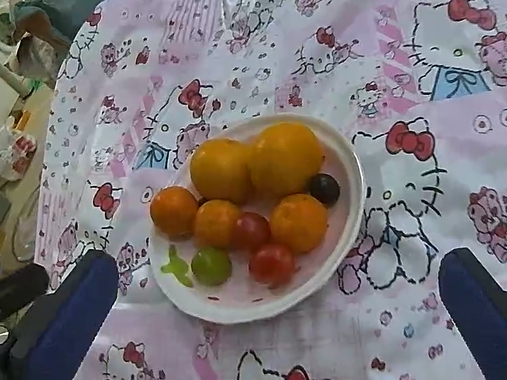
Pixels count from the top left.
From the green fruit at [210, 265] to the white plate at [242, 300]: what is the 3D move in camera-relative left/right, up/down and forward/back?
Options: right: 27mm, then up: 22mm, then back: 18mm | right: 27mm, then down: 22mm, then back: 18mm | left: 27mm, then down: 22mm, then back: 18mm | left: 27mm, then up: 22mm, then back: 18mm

right: 27mm, then down: 22mm, then back: 18mm

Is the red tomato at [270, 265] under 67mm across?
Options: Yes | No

Yes

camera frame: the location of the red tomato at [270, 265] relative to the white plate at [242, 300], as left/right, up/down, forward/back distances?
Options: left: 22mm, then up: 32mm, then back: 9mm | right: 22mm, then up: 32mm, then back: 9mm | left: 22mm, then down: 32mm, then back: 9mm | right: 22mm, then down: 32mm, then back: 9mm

right: 22mm, then up: 32mm, then back: 9mm

